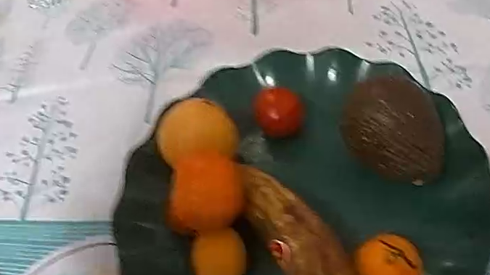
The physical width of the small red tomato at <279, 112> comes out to 0.03 m.
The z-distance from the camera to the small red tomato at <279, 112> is 0.30 m.
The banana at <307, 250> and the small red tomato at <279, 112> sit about 0.11 m from each other.
